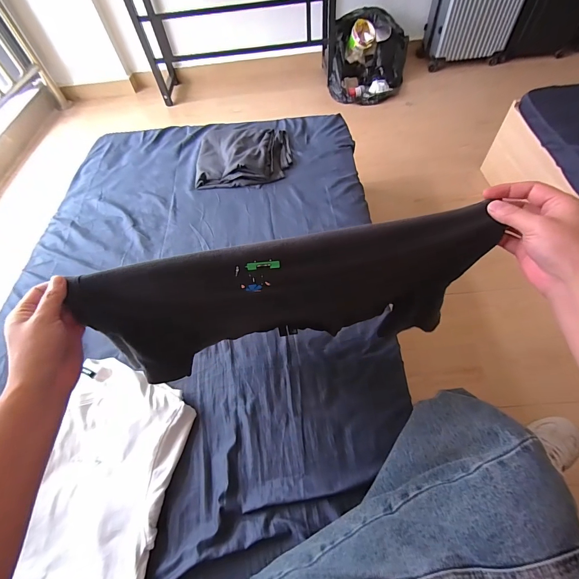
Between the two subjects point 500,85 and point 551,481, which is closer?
point 551,481

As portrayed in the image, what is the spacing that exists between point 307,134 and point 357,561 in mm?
1139

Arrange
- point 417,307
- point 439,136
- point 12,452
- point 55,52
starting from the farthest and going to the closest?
1. point 55,52
2. point 439,136
3. point 417,307
4. point 12,452

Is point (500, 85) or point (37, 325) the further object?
point (500, 85)

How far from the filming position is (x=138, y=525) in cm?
50.8

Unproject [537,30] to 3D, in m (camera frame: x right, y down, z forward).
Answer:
(1.278, -1.333, 1.574)

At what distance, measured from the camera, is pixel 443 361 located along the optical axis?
1.045m

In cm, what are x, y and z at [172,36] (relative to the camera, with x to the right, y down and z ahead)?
(-68.8, -148.4, 179.1)

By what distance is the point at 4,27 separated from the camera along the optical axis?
162.0 centimetres

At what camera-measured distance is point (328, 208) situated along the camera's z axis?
884mm

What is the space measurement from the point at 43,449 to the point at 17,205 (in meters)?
1.846

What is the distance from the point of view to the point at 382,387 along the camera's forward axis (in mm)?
626

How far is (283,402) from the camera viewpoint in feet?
2.035

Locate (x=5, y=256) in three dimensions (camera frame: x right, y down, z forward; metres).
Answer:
(-1.430, -0.166, 1.542)

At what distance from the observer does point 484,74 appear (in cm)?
166.2

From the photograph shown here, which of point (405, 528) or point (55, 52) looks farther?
point (55, 52)

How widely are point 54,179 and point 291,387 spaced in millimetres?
1851

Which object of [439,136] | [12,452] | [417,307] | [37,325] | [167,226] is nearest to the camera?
[12,452]

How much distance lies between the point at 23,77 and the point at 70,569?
7.741 ft

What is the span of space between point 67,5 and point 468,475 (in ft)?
9.237

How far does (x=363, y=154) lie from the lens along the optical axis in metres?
1.471

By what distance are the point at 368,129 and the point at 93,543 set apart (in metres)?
1.799

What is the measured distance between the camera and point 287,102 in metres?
1.801
